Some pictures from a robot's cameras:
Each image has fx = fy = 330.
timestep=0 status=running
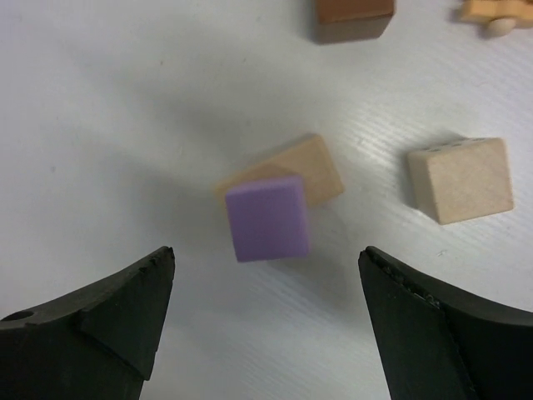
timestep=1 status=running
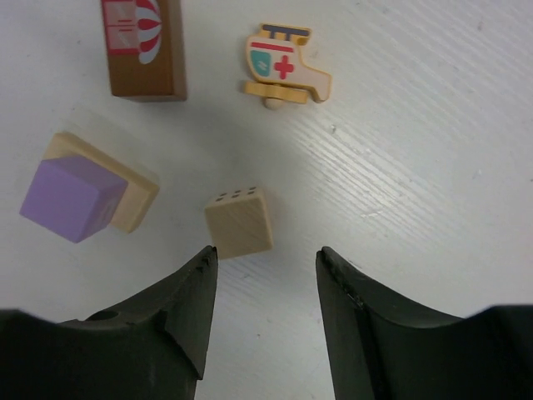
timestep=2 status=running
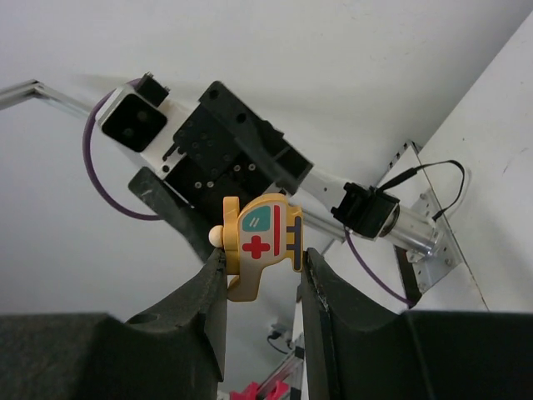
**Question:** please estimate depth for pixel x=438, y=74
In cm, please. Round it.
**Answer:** Looks like 73 centimetres.

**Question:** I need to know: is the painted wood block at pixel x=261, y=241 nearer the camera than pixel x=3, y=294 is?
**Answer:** Yes

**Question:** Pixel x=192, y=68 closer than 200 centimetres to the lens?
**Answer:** Yes

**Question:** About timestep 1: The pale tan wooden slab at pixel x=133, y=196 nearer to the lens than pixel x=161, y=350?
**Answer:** No

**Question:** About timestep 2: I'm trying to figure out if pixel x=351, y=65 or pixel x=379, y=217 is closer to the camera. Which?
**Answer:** pixel x=379, y=217

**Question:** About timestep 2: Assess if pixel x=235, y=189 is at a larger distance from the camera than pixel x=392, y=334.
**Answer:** Yes

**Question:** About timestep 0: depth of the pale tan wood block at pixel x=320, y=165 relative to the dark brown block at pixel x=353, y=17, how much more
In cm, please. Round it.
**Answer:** About 3 centimetres.

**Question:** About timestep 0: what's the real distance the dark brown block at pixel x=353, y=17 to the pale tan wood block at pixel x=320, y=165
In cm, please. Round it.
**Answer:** Roughly 6 centimetres.

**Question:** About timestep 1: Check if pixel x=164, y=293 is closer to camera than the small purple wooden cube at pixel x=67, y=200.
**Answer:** Yes

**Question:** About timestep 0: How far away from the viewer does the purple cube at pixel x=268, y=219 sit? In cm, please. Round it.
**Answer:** It's 13 centimetres away.

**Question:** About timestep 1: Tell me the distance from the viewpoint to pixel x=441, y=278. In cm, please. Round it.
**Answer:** Roughly 20 centimetres.

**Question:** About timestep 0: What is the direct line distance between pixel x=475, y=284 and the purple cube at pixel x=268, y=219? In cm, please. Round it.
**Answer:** Close to 12 centimetres.

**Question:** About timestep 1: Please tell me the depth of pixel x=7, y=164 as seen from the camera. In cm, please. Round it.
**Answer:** 19 centimetres, roughly.

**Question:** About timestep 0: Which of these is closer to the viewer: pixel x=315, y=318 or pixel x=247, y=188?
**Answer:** It's pixel x=247, y=188.

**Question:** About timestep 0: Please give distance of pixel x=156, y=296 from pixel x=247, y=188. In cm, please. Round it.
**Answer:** Roughly 5 centimetres in a straight line.

